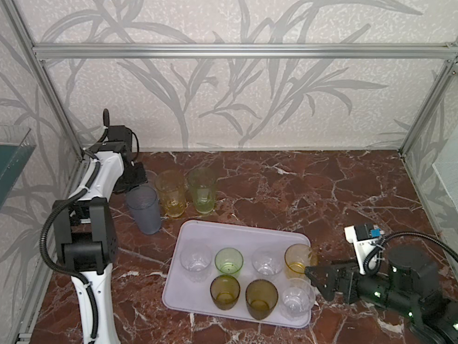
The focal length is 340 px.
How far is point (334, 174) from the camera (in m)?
1.186
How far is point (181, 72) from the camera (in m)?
1.045
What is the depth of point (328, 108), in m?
1.155
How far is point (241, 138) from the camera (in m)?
1.249
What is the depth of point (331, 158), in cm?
122.3
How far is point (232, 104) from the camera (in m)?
1.136
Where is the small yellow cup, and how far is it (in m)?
(295, 261), 0.929 m
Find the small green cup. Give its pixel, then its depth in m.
(228, 260), 0.930 m
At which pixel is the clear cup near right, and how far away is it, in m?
(267, 263), 0.955 m
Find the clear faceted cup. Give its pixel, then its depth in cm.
(196, 256), 89.8 cm
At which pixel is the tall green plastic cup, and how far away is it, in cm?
(203, 190), 100.0 cm
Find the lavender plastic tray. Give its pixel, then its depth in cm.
(238, 270), 86.4 cm
